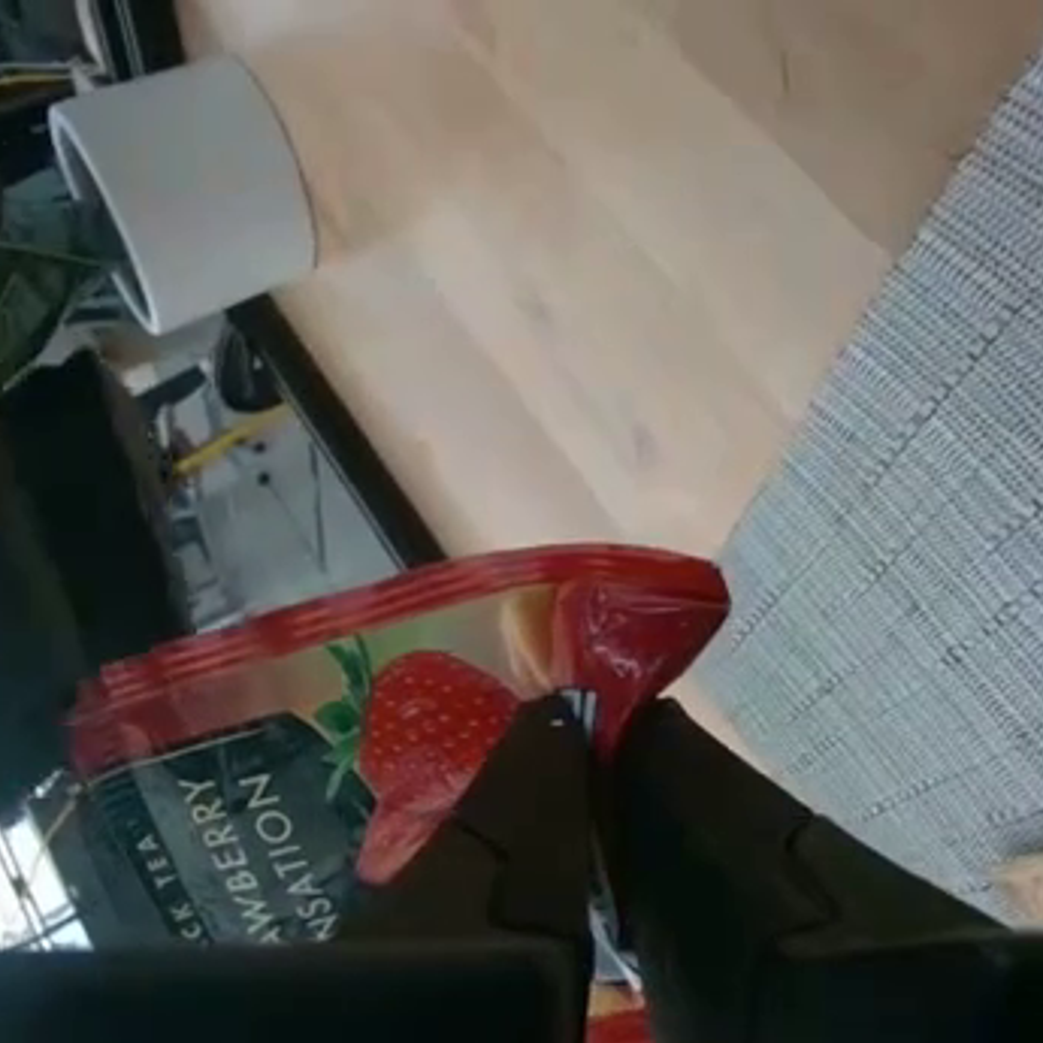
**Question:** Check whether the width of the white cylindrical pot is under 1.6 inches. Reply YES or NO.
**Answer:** NO

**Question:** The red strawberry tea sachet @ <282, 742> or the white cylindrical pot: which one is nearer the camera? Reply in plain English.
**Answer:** Weighing the red strawberry tea sachet @ <282, 742> against the white cylindrical pot for camera distance, the nearer is the red strawberry tea sachet.

